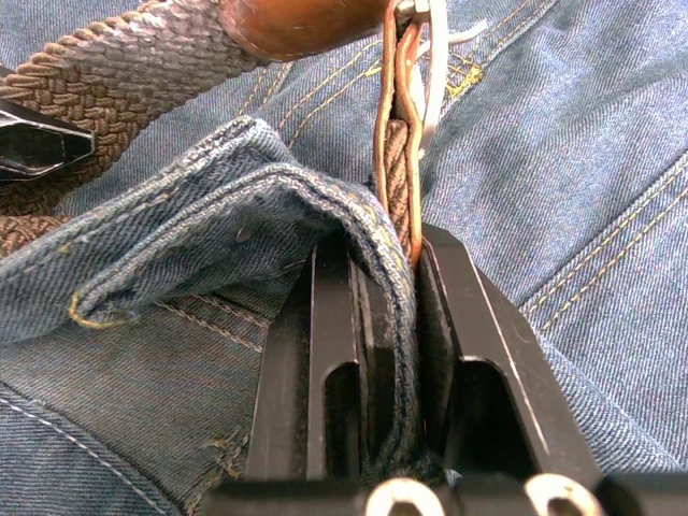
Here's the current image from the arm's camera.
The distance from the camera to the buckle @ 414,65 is 0.08m.
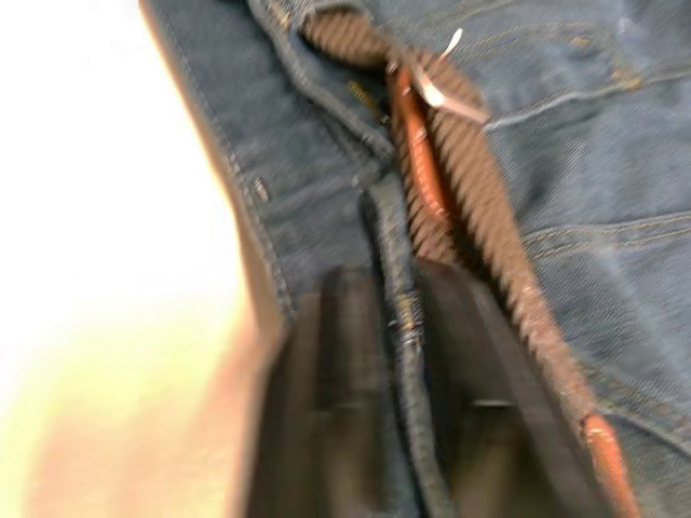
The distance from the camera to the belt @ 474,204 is 0.13m.
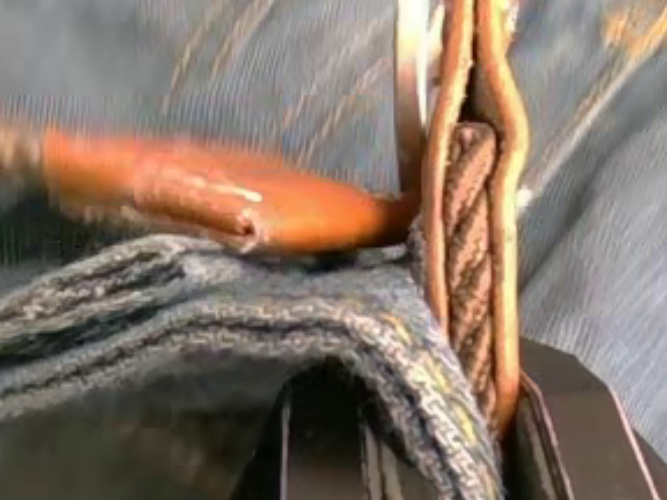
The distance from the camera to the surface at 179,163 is 0.08m.
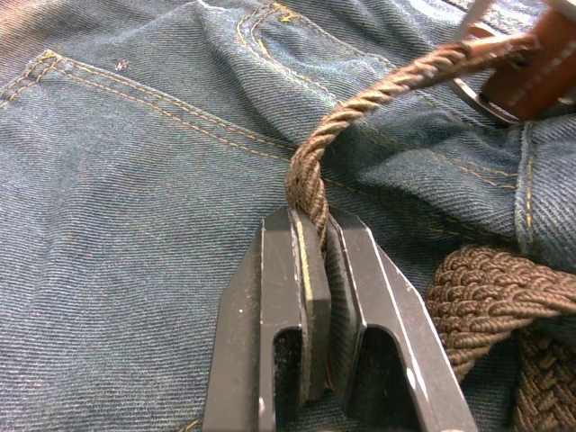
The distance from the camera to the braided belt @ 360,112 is 0.08m.
